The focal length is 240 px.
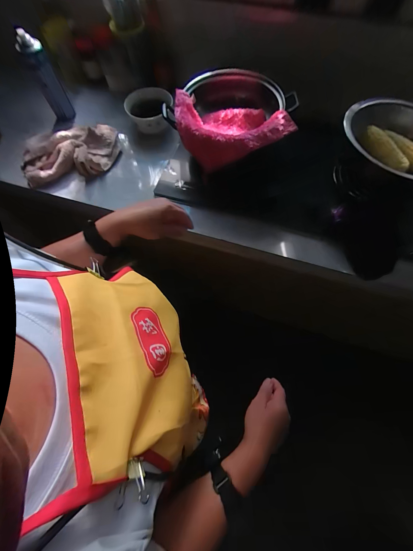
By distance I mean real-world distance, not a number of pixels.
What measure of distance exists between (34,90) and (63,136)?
0.698 ft

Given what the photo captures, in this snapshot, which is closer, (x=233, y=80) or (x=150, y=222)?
(x=150, y=222)

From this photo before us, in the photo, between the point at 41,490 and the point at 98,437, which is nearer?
the point at 41,490

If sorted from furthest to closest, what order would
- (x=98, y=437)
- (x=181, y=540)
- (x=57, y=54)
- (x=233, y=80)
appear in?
1. (x=57, y=54)
2. (x=233, y=80)
3. (x=181, y=540)
4. (x=98, y=437)

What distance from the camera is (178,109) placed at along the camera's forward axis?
0.59m

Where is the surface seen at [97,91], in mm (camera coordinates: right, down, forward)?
(-404, -682, 885)

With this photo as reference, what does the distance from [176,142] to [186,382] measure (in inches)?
28.09

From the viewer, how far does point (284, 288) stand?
2.165ft

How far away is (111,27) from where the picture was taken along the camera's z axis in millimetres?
722

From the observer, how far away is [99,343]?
231 mm

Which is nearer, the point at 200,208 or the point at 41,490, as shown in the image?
the point at 41,490

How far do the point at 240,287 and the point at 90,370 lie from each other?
0.52m

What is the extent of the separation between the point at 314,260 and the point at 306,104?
583 millimetres

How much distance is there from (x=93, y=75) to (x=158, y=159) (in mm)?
402

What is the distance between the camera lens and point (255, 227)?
0.65 m

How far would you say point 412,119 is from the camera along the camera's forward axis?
582 millimetres

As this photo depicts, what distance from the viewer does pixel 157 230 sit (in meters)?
0.43

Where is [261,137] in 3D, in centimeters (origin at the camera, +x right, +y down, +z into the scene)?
(13.0, -32.5, 56.1)

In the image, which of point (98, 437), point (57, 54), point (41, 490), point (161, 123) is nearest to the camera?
point (41, 490)

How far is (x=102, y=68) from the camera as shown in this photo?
2.756 feet

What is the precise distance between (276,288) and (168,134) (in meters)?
0.57

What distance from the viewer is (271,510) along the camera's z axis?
1448 mm

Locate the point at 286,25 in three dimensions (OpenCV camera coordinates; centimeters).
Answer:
(22.7, -70.8, 67.6)
